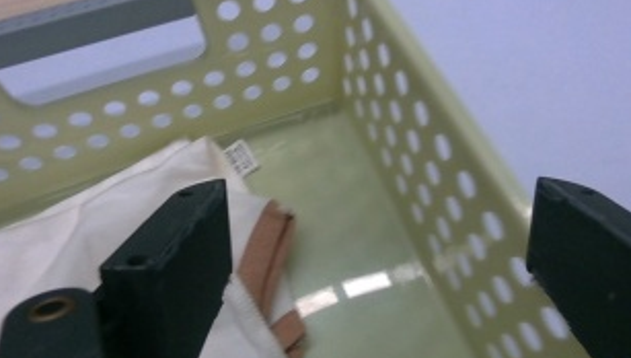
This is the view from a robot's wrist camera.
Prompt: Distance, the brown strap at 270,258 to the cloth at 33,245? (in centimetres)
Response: That's roughly 9.9 cm.

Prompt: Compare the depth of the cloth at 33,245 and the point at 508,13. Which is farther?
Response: The point at 508,13 is further.

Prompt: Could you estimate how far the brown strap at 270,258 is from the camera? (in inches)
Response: Around 7.2 in.

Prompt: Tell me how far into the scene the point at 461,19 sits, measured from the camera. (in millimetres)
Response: Somewhere near 272 mm.

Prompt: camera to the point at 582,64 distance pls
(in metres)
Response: It's about 0.246 m away.

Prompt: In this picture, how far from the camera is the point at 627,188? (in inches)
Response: I'd estimate 8.0 in.

